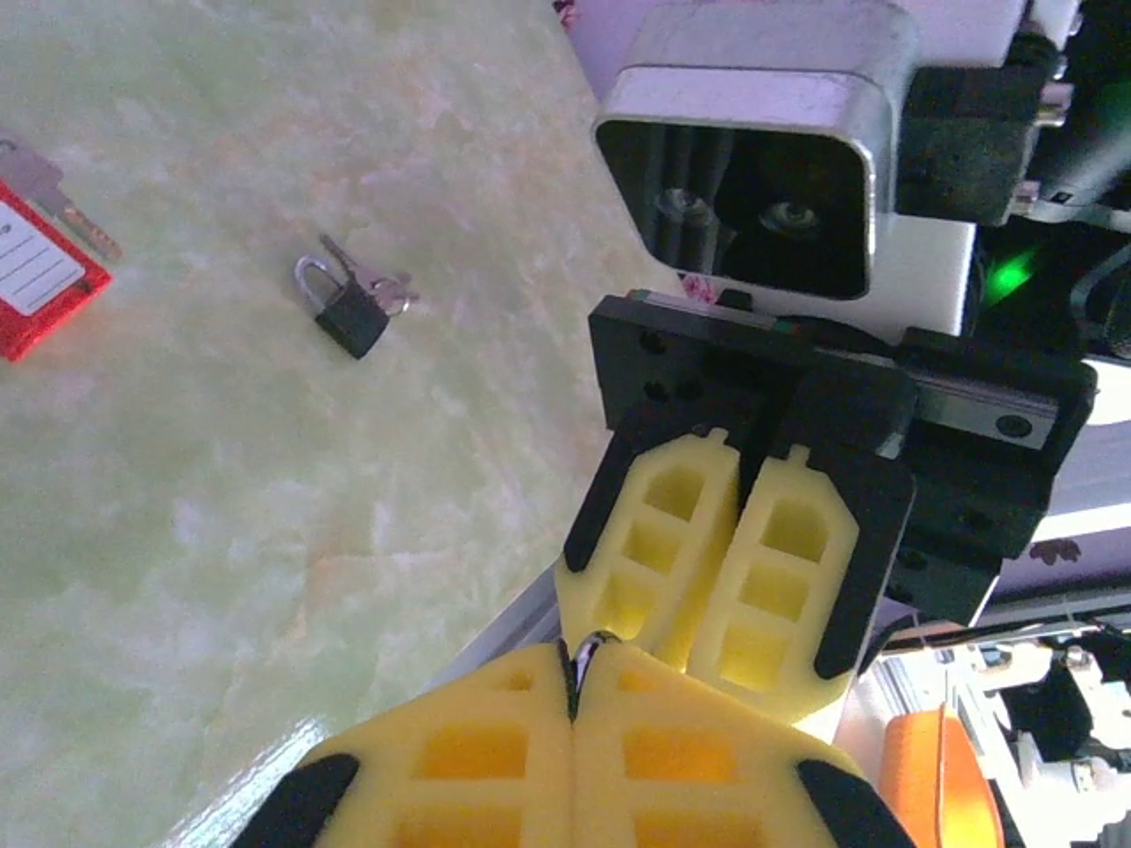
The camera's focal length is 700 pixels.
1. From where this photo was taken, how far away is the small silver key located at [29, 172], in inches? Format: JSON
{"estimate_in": 9.8}
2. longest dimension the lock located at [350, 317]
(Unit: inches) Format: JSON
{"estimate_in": 2.0}
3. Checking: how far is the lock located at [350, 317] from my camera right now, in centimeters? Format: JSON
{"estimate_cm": 33.4}
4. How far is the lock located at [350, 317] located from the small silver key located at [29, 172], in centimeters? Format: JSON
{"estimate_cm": 13.1}
